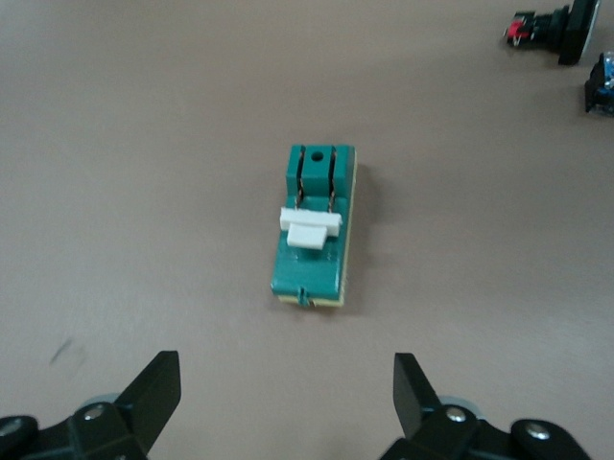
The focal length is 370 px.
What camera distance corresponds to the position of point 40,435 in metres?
0.102

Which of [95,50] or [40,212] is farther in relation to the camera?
[95,50]

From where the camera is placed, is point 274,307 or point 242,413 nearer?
point 242,413

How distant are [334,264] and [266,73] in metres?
0.236

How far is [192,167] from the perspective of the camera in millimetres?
332

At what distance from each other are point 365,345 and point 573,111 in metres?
0.250

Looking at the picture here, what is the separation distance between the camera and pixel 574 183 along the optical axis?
0.265 m

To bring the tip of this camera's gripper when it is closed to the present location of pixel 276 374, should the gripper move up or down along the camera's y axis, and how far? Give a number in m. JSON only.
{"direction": "down", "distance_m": 0.028}

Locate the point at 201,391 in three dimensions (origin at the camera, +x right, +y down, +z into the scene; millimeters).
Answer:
(-70, 102, 241)

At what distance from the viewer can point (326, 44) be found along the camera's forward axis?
0.379 meters

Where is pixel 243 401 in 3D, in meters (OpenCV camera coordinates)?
(-0.042, 0.105, 0.234)

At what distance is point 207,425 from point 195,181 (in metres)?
0.193

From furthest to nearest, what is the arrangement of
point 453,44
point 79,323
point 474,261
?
point 453,44 → point 79,323 → point 474,261

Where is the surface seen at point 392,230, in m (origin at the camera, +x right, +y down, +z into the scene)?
(0.060, -0.003, 0.272)

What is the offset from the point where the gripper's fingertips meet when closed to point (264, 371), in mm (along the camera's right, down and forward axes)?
(-19, 27, 76)

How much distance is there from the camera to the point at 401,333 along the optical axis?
237mm

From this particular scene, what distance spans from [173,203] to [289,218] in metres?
0.132

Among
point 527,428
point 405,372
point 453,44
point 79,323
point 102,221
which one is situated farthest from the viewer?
point 453,44

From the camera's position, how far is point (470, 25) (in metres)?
0.357

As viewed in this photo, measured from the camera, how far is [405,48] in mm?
357

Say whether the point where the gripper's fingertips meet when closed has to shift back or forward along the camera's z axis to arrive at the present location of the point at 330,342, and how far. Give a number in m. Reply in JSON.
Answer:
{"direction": "forward", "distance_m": 0.077}

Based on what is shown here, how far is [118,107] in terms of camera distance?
0.387 meters

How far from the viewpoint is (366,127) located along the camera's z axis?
1.049ft

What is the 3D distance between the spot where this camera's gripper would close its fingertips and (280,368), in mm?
79

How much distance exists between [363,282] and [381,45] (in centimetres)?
24.7

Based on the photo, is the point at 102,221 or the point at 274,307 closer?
the point at 274,307

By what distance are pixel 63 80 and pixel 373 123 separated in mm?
362
